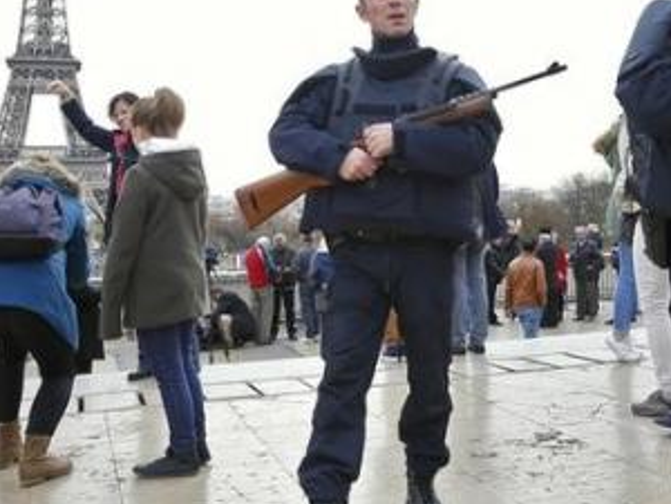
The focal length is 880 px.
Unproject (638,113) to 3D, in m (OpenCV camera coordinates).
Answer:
(0.71, -0.32, 2.01)

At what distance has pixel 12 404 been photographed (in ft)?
12.7

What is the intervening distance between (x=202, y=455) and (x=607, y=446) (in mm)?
1763

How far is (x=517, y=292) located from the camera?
11.3 metres

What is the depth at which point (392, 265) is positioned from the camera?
2.69m

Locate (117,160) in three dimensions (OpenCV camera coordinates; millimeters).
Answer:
(-1490, -631, 6160)

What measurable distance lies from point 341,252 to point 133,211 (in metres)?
1.41

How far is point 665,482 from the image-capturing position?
3228 mm

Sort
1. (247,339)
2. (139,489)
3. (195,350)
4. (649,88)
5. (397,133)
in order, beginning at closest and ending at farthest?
(649,88), (397,133), (139,489), (195,350), (247,339)

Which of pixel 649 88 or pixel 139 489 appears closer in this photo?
pixel 649 88

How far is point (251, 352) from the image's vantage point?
13500 mm

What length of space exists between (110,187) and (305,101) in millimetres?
4175

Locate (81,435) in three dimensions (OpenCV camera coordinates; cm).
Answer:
(-126, 92, 449)

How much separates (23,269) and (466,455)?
2.01 meters

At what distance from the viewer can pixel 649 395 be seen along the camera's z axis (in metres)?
4.75

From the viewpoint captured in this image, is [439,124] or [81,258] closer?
[439,124]

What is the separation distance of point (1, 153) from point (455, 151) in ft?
156

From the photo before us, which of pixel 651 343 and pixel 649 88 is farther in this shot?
pixel 651 343

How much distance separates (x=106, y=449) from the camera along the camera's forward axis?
419 centimetres

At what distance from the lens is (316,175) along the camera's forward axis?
268 cm

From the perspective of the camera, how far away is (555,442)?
155 inches

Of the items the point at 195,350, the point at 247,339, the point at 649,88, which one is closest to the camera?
the point at 649,88

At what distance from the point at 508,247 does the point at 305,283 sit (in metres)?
4.10
